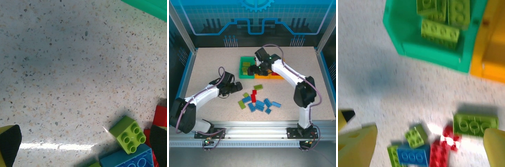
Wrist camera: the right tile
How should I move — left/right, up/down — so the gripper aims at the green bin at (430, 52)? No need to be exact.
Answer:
Right: 0 cm; up: 3 cm
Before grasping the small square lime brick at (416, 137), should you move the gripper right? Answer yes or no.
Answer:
No
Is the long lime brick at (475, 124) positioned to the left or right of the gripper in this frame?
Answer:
Right
